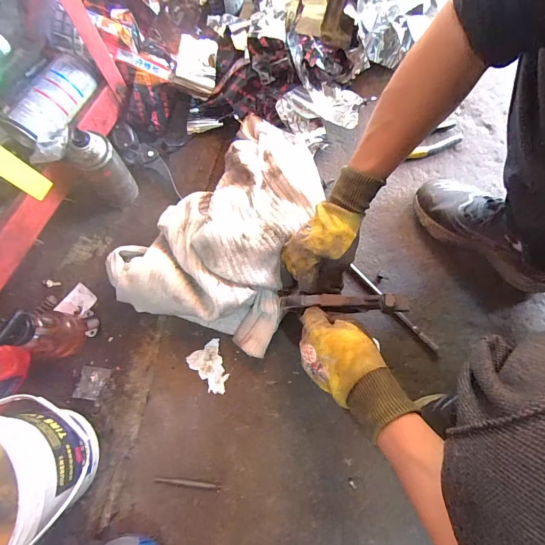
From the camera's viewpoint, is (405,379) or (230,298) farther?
(405,379)

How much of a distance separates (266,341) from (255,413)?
0.11 metres

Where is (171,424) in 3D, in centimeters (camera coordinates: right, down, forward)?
(-15.5, 23.2, 51.4)

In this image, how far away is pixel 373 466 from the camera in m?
0.49

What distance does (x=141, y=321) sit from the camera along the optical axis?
552mm

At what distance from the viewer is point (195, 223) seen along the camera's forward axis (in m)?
0.51

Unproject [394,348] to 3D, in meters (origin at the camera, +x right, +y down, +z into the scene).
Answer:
(0.196, 0.121, 0.540)

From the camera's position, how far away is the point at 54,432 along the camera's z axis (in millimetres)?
424

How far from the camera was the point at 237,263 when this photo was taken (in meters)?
0.48

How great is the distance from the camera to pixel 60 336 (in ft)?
1.72

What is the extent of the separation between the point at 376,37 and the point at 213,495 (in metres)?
0.83

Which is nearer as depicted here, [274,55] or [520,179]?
[520,179]

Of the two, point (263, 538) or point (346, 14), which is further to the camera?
point (346, 14)

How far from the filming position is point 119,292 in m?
0.53

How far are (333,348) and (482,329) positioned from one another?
0.33 m

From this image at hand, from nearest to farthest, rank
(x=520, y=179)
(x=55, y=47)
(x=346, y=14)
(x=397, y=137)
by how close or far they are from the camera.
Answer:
(x=397, y=137)
(x=520, y=179)
(x=55, y=47)
(x=346, y=14)

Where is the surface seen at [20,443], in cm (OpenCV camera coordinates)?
(-29.7, 20.1, 39.6)

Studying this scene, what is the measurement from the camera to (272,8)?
602 millimetres

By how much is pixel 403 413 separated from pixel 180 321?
36.6 cm

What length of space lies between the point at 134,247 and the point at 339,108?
1.498 ft

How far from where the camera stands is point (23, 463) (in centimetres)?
38.8

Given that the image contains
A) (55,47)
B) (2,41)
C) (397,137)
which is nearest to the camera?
(397,137)

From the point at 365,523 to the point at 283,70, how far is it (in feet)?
2.44
